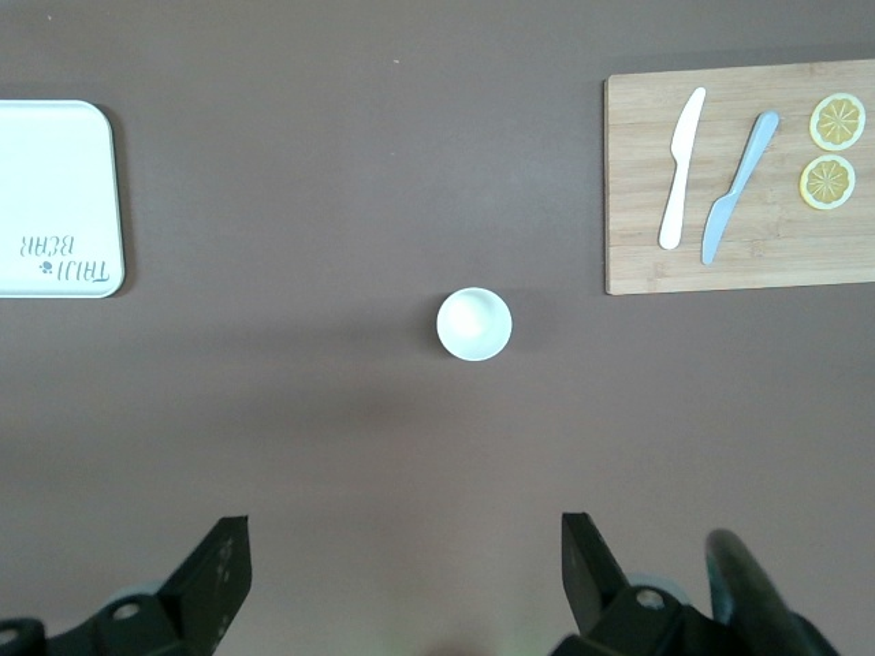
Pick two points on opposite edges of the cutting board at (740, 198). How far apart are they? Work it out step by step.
Real size: about 24.3 cm
Edges: (734, 67), (745, 287)
Size in the image = sqrt((745 - 734)^2 + (287 - 67)^2) = 220 px
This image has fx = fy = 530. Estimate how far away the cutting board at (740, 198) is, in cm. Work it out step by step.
Depth = focal length * real size / size in the image = 530 * 24.3 / 220 = 58.5 cm
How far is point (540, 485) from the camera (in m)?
0.658
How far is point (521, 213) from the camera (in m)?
0.607
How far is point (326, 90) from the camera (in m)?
0.588
